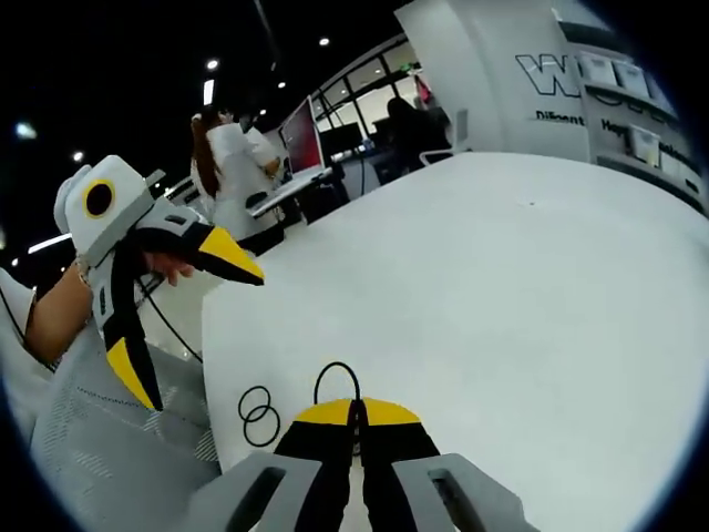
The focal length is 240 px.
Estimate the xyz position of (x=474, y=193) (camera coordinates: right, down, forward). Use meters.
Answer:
(0.257, -0.192, 0.444)

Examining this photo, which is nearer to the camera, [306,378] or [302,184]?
[306,378]

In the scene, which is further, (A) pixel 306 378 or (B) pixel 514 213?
(B) pixel 514 213

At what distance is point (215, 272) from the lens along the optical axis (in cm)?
13.4

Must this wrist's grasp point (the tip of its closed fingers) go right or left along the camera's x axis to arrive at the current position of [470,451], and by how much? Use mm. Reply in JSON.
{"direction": "right", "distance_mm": 69}

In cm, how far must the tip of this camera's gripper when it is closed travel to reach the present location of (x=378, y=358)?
7.9

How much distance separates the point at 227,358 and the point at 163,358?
103mm

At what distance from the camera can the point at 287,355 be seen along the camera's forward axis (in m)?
0.24

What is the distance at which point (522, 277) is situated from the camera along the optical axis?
21.3cm

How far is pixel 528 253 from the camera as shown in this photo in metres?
0.24

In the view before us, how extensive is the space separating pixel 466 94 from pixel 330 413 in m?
2.25

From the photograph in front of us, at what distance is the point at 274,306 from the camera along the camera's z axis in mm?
336

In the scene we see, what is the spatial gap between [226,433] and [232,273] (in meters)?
0.17

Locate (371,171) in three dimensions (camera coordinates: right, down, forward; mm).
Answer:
(126, -991, 1951)

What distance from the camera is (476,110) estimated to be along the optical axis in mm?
1364

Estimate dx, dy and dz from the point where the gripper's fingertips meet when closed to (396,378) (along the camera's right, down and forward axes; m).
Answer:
(0.028, 0.018, 0.054)

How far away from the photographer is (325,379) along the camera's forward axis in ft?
0.66

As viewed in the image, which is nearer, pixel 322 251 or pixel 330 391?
pixel 330 391

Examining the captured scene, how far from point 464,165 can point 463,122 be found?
1.34m

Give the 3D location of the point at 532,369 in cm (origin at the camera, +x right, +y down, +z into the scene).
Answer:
(13.5, 6.9, 13.5)

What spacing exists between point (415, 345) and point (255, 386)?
0.563 ft

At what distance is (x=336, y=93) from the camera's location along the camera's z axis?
3.36 m

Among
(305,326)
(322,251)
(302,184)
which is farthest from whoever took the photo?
(302,184)

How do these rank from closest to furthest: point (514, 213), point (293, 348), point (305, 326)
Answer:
1. point (293, 348)
2. point (305, 326)
3. point (514, 213)

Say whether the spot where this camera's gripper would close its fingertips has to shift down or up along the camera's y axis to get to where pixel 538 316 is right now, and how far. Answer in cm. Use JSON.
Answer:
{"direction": "up", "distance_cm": 2.9}

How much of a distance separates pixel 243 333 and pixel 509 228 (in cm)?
42.4

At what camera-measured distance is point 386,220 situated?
46.1cm
